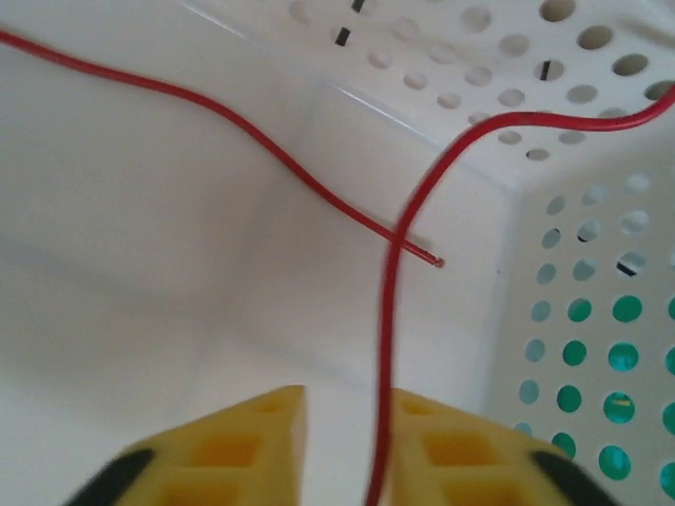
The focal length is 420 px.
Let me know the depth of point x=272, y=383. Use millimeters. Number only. 131
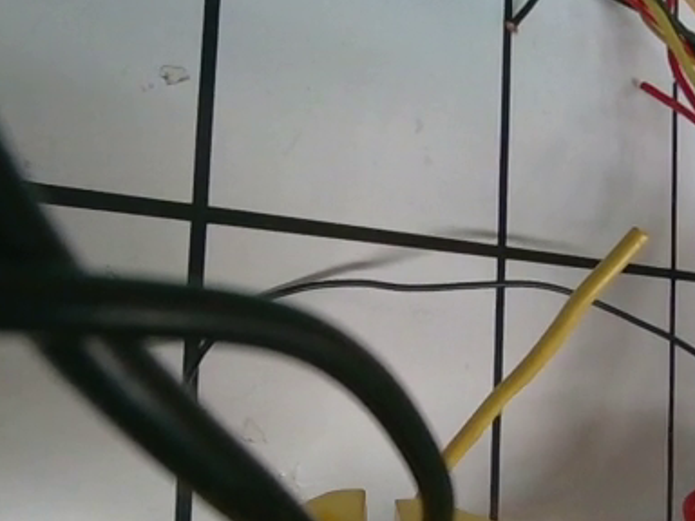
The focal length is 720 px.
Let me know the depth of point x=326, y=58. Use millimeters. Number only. 184
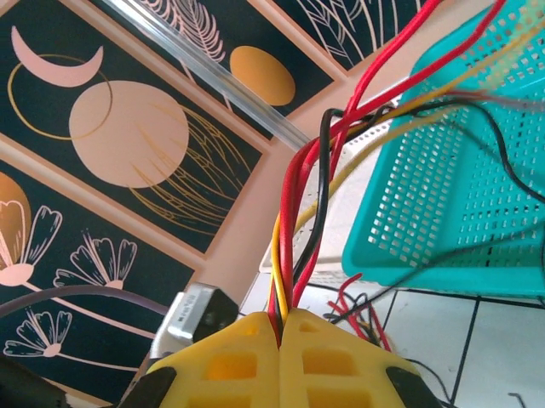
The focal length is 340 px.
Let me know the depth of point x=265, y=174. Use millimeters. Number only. 897
